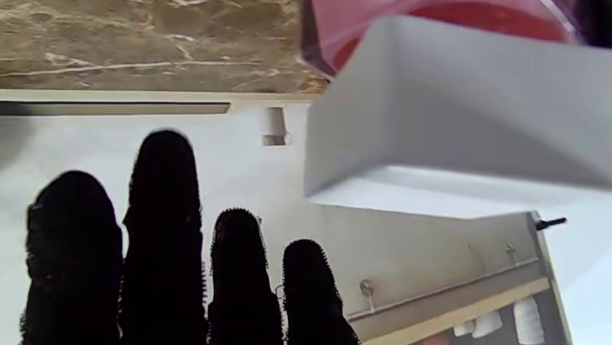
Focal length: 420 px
is the spot at [4, 99] more distant from the lens than the spot at [610, 251]
(1) Yes (2) No
(2) No

Let me know the depth of the spot at [443, 329].
(1) 83 cm (2) 38 cm
(1) 83 cm

I'm checking: the spot at [10, 284] further than 70 cm from the camera?
(1) No (2) Yes
(1) No

